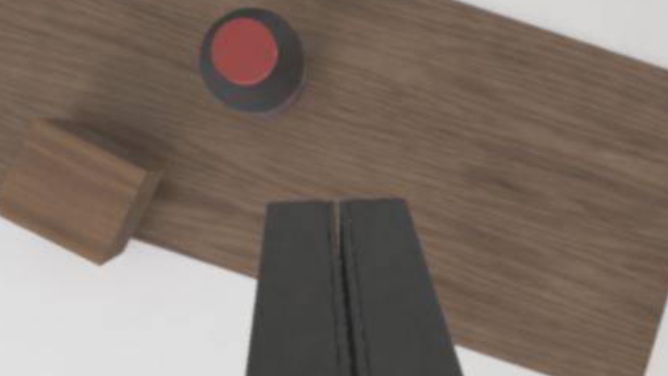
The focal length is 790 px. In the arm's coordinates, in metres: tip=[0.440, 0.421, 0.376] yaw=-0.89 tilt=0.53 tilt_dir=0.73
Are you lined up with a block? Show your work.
Block: pixel (77, 189)
Where the gripper would land: (323, 169)
Error right in the image ≈ -0.142 m
Error up in the image ≈ -0.006 m
Image right, in the arm's axes = (cos(yaw), sin(yaw)) = (cos(-0.89), sin(-0.89)) = (0.629, -0.777)
Image up, in the arm's axes = (-sin(yaw), cos(yaw)) = (0.777, 0.629)
Move = error right × image right + error up × image up = -0.142 × (0.629, -0.777) + (-0.006) × (0.777, 0.629) = (-0.094, 0.107) m
Target = tip + move = (0.440, 0.421) + (-0.094, 0.107) = (0.346, 0.528) m
Length of the move = √((-0.094)² + 0.107²) = 0.142 m
Lined up (within 0.02 m)? 0.142 ≥ 0.02, so no
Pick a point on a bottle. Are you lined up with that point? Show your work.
Bottle: pixel (253, 63)
Where the gripper would land: (323, 169)
Error right in the image ≈ -0.032 m
Error up in the image ≈ 0.054 m
Image right, in the arm's axes = (cos(yaw), sin(yaw)) = (cos(-0.89), sin(-0.89)) = (0.629, -0.777)
Image up, in the arm's axes = (-sin(yaw), cos(yaw)) = (0.777, 0.629)
Move = error right × image right + error up × image up = -0.032 × (0.629, -0.777) + 0.054 × (0.777, 0.629) = (0.022, 0.059) m
Target = tip + move = (0.440, 0.421) + (0.022, 0.059) = (0.462, 0.480) m
Length of the move = √(0.022² + 0.059²) = 0.063 m
Lined up (within 0.02 m)? 0.063 ≥ 0.02, so no
